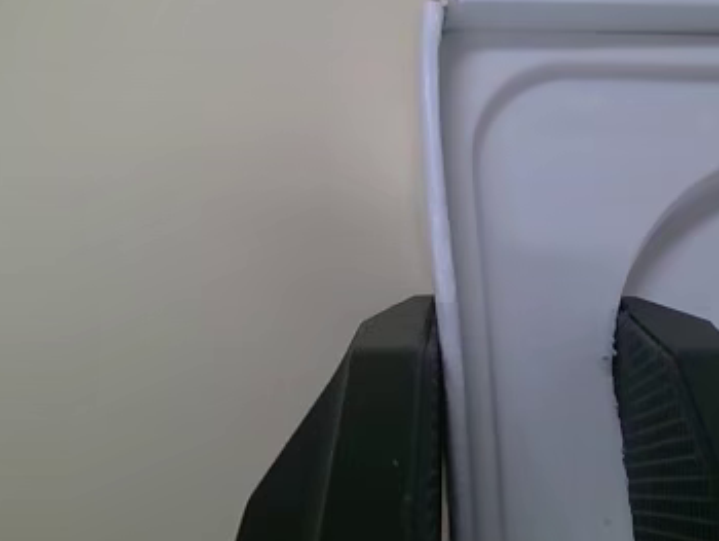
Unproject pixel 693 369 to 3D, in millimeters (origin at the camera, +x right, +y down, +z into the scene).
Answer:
(31, 9, 72)

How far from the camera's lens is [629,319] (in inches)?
3.34

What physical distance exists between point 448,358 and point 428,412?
0.68 inches

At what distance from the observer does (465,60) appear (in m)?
0.105

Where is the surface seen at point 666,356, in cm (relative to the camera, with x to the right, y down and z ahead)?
(2.9, 0.8, 7.4)

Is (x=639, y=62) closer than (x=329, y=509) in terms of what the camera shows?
No

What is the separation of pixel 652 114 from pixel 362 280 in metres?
0.043

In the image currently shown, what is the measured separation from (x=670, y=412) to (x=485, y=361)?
2.5 centimetres

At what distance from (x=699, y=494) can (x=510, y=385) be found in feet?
0.098

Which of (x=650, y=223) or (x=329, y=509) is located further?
(x=650, y=223)

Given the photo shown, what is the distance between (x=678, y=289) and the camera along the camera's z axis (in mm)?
100

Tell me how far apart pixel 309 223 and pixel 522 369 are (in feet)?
0.107

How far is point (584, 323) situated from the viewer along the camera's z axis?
0.311ft

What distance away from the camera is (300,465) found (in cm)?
6.9

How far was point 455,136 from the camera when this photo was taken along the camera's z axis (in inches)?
3.97

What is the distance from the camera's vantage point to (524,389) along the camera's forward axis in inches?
3.62

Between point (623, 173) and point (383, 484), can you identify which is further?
point (623, 173)

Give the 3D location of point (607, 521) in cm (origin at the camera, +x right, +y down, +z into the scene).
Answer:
(2.8, 2.8, 8.8)

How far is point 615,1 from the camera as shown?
0.107m

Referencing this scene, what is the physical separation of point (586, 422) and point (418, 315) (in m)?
0.024

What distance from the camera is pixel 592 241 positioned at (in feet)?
0.320
